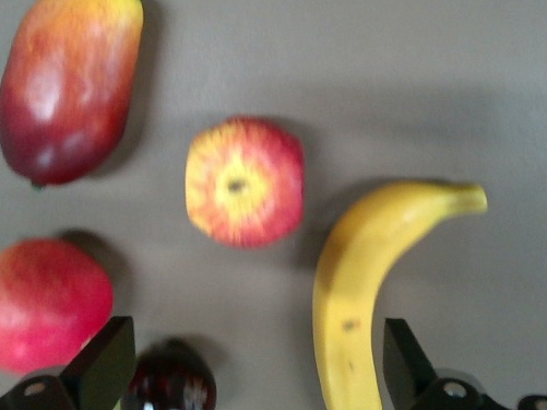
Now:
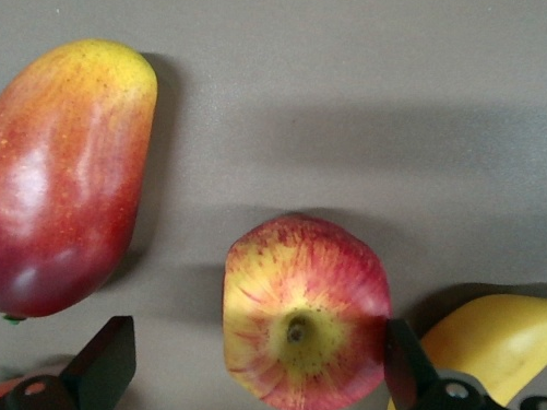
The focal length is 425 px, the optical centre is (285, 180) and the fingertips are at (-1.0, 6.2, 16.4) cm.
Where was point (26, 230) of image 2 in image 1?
[47, 114]
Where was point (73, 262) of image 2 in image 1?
[81, 142]
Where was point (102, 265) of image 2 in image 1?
[102, 146]
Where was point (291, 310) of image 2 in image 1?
[231, 168]
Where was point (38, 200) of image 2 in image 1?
[56, 92]
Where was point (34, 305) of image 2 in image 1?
[52, 173]
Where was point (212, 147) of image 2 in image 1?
[187, 66]
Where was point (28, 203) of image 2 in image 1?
[49, 94]
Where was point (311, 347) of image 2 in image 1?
[246, 196]
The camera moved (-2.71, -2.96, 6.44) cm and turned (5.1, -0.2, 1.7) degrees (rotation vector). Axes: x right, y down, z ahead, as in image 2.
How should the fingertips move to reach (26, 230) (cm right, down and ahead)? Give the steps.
Match in image 1: (47, 114)
Lens distortion: small
Corrected for the turn = (47, 114) rotated by (-5.1, 0.2, -1.7) degrees = (50, 159)
Disparity in y = 159 - 230 = -71 px
Pixels from centre = 159 - 180 = -21 px
Depth = (focal length * move down - pixels from centre * move ahead) / disparity = (425 * (-2.96) - (-21) * 6.44) / (-71) = (-1258 - (-135.24)) / (-71) = -1122.76 / (-71) = 15.8 cm
Right of the camera = (x - centre x) * depth / focal length = (26 - 285) * 15.8 / 425 = -9.6 cm
Down from the camera = (y - centre y) * depth / focal length = (230 - 180) * 15.8 / 425 = 1.9 cm
From the fingertips = (right, down, depth) - fingertips = (-9.6, 1.9, 15.8) - (-1.0, 6.2, 16.4) = (-8.6, -4.3, -0.6) cm
Between the fingers? no
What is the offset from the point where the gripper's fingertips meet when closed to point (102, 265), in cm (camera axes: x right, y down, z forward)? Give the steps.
Match in image 1: (102, 146)
Lens distortion: small
Corrected for the turn = (102, 146) rotated by (-5.1, 0.2, -1.7) degrees = (104, 189)
Disparity in y = 189 - 265 = -76 px
Pixels from centre = 189 - 180 = 9 px
Depth = (focal length * move down - pixels from centre * move ahead) / disparity = (425 * (-2.96) - 9 * 6.44) / (-76) = (-1258 - 57.96) / (-76) = -1315.96 / (-76) = 17.3 cm
Right of the camera = (x - centre x) * depth / focal length = (102 - 285) * 17.3 / 425 = -7.4 cm
Down from the camera = (y - centre y) * depth / focal length = (265 - 180) * 17.3 / 425 = 3.5 cm
From the fingertips = (right, down, depth) - fingertips = (-7.4, 3.5, 17.3) - (-1.0, 6.2, 16.4) = (-6.4, -2.7, 0.9) cm
Between the fingers? no
